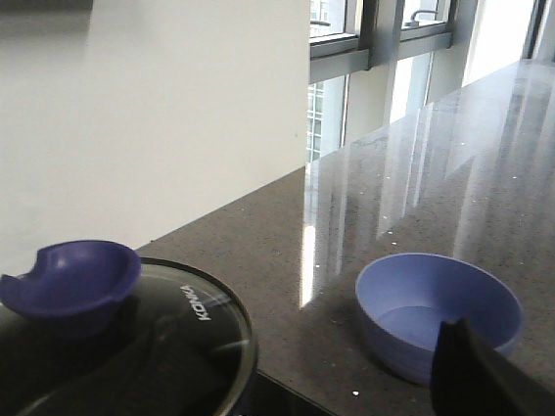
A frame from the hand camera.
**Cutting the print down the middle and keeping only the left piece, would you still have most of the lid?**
Yes

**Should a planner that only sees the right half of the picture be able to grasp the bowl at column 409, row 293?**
Yes

